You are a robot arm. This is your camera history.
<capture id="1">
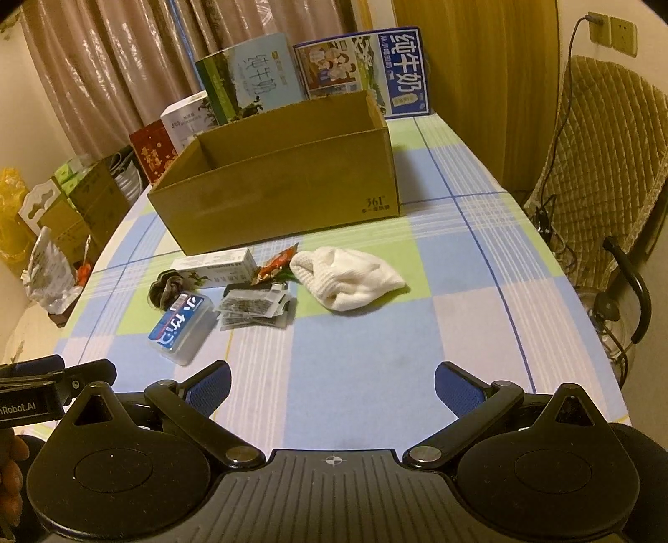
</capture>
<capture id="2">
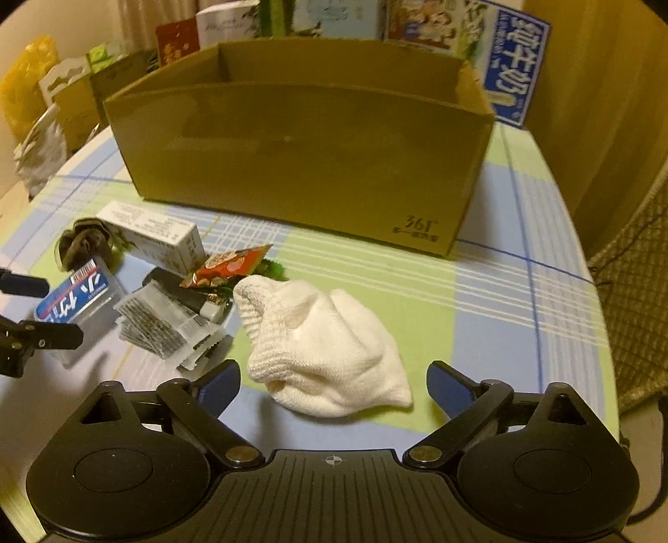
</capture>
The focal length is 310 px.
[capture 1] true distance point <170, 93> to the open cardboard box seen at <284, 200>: 154.1cm
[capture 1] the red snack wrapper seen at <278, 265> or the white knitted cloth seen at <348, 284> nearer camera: the white knitted cloth
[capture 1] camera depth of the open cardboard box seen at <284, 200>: 39.1cm
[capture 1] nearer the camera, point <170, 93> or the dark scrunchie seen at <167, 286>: the dark scrunchie seen at <167, 286>
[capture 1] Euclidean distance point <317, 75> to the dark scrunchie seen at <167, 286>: 56.2cm
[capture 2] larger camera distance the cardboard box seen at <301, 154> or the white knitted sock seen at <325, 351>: the cardboard box
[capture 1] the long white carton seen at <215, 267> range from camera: 37.8cm
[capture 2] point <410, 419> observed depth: 17.7cm
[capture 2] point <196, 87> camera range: 17.6cm
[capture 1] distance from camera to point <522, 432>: 5.8cm
